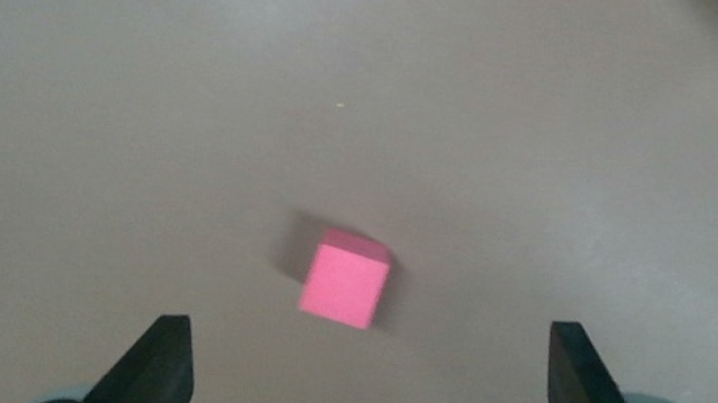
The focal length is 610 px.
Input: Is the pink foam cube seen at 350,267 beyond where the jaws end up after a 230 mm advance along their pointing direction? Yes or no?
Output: yes
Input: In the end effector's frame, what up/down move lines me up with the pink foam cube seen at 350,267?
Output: The gripper should go 87 mm down.
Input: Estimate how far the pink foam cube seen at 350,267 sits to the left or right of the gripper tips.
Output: 40 mm left, more or less.
